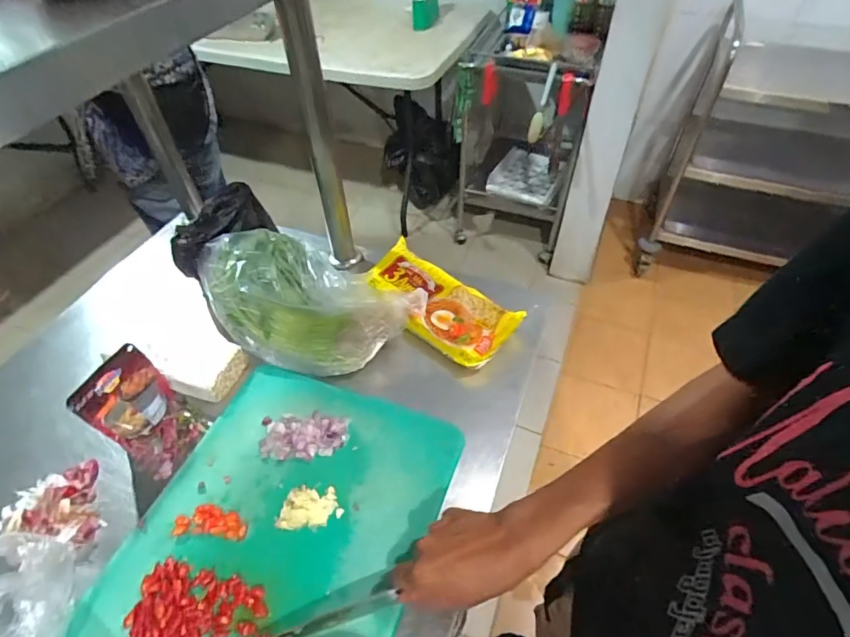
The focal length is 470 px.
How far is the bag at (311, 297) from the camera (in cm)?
65.0
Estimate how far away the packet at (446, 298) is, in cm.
66.9
